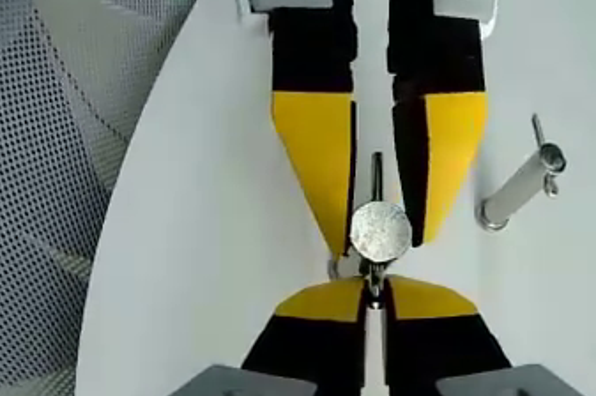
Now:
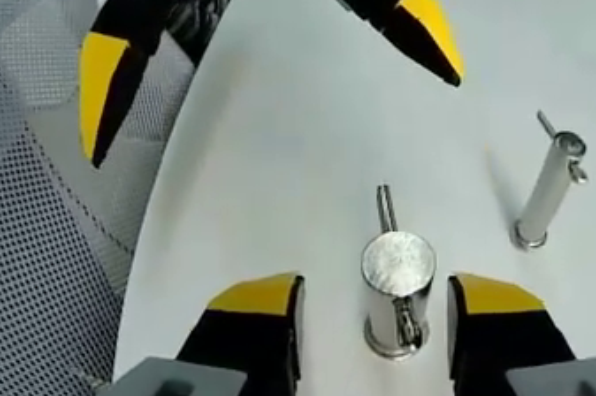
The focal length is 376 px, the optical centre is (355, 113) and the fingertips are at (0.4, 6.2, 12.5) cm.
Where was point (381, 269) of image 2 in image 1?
[364, 233]
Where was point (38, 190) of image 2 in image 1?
[39, 80]
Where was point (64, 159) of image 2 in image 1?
[68, 43]
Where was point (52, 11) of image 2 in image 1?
out of view
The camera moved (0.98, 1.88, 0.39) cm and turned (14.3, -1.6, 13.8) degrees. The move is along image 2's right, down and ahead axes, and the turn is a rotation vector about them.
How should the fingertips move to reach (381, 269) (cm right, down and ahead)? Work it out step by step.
Match in image 1: (364, 233)
Lens distortion: small
Corrected for the turn = (364, 233) rotated by (-14.3, 1.6, -13.8) degrees = (420, 339)
Disparity in y = 339 - 269 = 70 px
Pixels from centre = 339 - 113 = 226 px
Depth = (focal length · move down - pixels from centre · move ahead) / disparity = (376 · 1.88 - 226 · 0.39) / 70 = (706.88 - 88.14) / 70 = 618.74 / 70 = 8.8 cm
Right of the camera ≈ 0.7 cm
Down from the camera ≈ 3.9 cm
Offset = (right, down, depth) - fingertips = (0.7, 3.9, 8.8) - (0.4, 6.2, 12.5) = (0.3, -2.3, -3.7) cm
Between the fingers? no
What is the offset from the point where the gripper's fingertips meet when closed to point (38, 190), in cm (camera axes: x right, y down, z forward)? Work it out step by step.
Match in image 1: (39, 80)
Lens distortion: too large to triangulate
Depth ≈ 15.0 cm
Right of the camera ≈ -17.7 cm
Down from the camera ≈ 4.3 cm
Offset = (right, down, depth) - fingertips = (-17.7, 4.3, 15.0) - (0.4, 6.2, 12.5) = (-18.1, -1.9, 2.5) cm
Between the fingers? no
